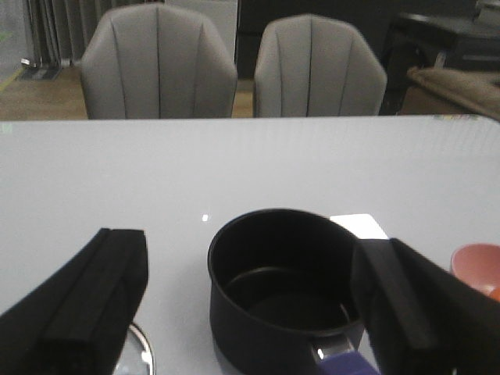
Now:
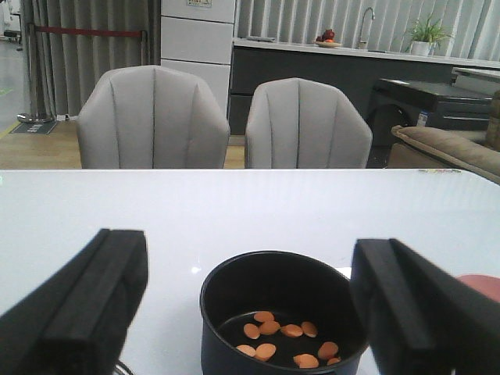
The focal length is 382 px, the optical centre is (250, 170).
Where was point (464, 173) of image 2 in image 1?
[479, 119]
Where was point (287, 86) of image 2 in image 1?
[299, 24]
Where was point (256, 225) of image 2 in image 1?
[264, 178]
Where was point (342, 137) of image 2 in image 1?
[355, 81]
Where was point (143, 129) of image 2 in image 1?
[148, 75]
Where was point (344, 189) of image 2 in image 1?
[355, 139]
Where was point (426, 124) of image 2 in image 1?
[444, 66]
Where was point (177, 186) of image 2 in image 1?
[184, 137]
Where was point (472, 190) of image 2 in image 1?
[489, 138]
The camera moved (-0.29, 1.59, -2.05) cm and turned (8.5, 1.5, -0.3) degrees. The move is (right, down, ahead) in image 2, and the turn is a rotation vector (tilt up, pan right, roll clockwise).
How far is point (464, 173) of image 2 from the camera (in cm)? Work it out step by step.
Match in image 1: (479, 119)
Lens distortion: small
With the camera's turn undone = (479, 119) rotated by (-8.5, -1.5, 0.3) degrees = (464, 177)
Parallax in y = 177 - 173 = 4 px, too small to triangulate
Depth ~ 108.5 cm
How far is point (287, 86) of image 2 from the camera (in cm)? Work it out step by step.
Match in image 1: (299, 24)
Lens distortion: small
With the camera's turn undone = (299, 24) rotated by (-8.5, -1.5, 0.3) degrees = (288, 86)
Parallax in x = 288 - 287 = 1 px, too small to triangulate
Depth ~ 143.7 cm
